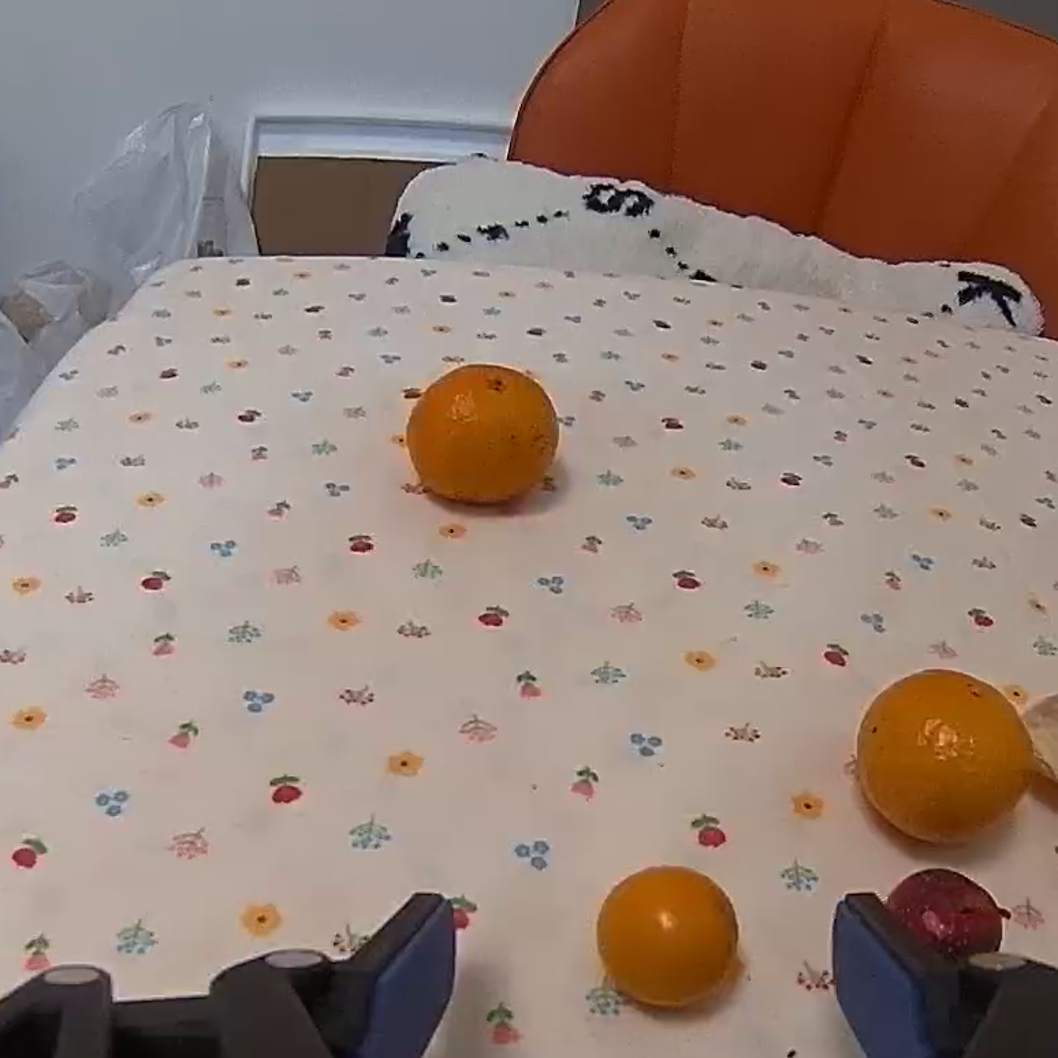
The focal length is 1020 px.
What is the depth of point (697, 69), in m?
0.699
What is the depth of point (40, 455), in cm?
26.9
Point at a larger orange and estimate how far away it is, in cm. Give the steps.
Position in the image: (946, 753)
Endpoints: (902, 678), (981, 835)
Apparent size = sqrt((981 - 902)**2 + (835 - 678)**2) = 176 px
Actual size ~ 3.8 cm
Distance from the camera = focal length * actual size / apparent size = 1020 * 3.8 / 176 = 22.0 cm
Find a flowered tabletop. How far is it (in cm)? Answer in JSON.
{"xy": [224, 608], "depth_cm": 23.7}
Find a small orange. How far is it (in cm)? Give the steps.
Position in the image: (669, 934)
Endpoints: (668, 865), (668, 1012)
Apparent size = 1012 - 865 = 147 px
Actual size ~ 2.6 cm
Distance from the camera = focal length * actual size / apparent size = 1020 * 2.6 / 147 = 18.0 cm
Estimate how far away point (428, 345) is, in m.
0.359
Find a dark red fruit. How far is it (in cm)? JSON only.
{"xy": [950, 912], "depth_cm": 18.5}
